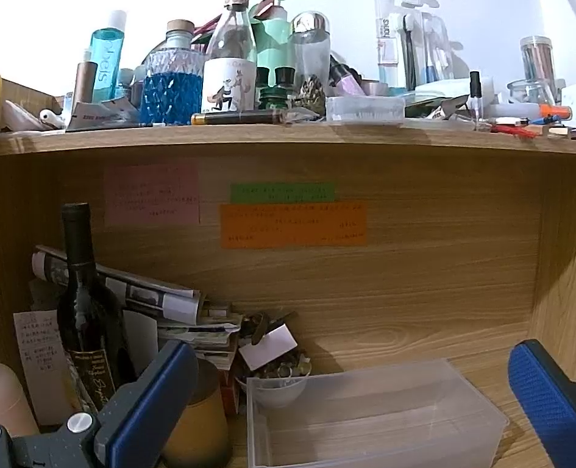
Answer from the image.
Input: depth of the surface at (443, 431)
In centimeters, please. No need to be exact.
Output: 38 cm.
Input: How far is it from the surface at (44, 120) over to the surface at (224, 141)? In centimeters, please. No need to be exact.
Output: 20 cm.
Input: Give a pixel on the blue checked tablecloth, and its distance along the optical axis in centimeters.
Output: Not in the image.
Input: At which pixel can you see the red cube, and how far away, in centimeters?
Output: Not found.
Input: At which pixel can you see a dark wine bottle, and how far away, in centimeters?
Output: (89, 306), 31 cm
